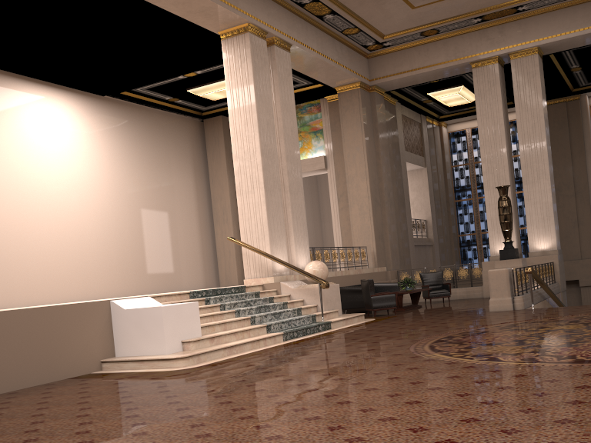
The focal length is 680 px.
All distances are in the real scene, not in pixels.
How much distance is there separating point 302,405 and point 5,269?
38.5 feet

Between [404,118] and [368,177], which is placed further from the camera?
[404,118]

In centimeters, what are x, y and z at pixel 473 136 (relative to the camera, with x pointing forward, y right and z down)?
(2593, 676, -321)

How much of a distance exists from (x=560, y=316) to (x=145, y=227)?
12184mm

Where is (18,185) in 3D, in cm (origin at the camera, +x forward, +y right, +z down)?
(1572, -630, -80)

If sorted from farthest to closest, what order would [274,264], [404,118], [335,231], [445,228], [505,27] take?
[445,228]
[404,118]
[335,231]
[505,27]
[274,264]

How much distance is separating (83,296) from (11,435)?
473 inches

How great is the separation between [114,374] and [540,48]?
1421 cm

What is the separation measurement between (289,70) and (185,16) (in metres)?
2.96

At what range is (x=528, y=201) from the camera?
17782 millimetres

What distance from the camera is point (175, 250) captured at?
66.4ft

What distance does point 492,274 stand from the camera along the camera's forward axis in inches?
510

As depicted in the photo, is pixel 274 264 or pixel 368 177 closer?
pixel 274 264

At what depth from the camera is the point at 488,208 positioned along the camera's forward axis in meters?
18.3

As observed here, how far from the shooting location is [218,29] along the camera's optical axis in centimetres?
1459

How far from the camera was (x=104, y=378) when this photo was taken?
27.7ft

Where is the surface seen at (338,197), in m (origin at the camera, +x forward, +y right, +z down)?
(20.46, 1.29, -0.72)

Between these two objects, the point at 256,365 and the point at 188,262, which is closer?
the point at 256,365

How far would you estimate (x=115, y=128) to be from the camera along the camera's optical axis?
18.7 m

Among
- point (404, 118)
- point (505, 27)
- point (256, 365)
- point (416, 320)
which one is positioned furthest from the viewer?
point (404, 118)

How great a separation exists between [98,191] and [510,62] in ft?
38.3

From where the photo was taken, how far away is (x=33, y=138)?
16288 millimetres

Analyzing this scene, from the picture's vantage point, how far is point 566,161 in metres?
23.6
